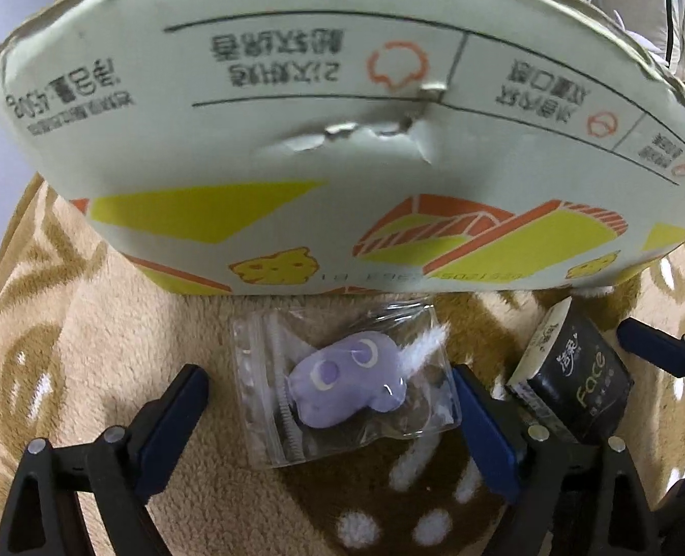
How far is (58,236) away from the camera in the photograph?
0.113 meters

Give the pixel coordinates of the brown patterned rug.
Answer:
(77, 357)

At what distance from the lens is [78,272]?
0.107 meters

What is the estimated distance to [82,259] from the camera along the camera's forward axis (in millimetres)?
110

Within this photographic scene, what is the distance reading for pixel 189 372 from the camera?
87 millimetres

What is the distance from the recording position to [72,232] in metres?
0.114
